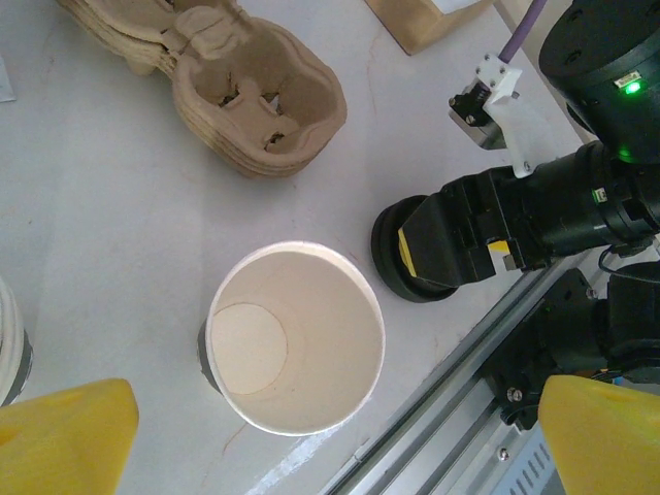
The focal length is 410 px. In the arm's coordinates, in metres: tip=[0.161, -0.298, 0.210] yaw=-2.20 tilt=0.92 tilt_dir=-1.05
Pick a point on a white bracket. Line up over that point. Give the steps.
White bracket: at (532, 146)
Going straight down, the gripper lands at: (235, 400)
Gap right in the picture ≈ 0.160 m
Gap up in the picture ≈ 0.144 m
Picture right, in the arm's axes = (cos(yaw), sin(yaw)) = (cos(-2.20), sin(-2.20)) = (-0.589, -0.808)
Picture up, in the arm's axes = (-sin(yaw), cos(yaw)) = (0.808, -0.589)
Move = gap right × picture right + gap up × picture up = 0.160 × (-0.589, -0.808) + 0.144 × (0.808, -0.589) = (0.022, -0.214) m
Target = tip + move = (0.161, -0.298) + (0.022, -0.214) = (0.183, -0.512) m
Length of the move = √(0.022² + (-0.214)²) = 0.215 m
Already lined up (within 0.02 m)? 0.215 ≥ 0.02, so no
